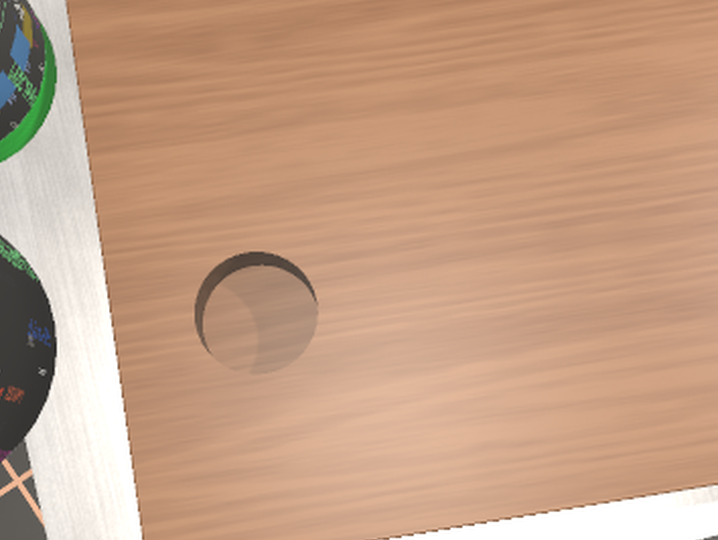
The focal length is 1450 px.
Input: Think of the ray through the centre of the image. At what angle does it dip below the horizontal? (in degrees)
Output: 81°
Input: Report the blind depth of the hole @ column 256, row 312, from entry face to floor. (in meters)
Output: 0.021 m
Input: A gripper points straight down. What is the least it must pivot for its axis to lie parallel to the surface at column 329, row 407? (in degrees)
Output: 90°
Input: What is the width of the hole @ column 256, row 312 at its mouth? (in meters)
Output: 0.030 m
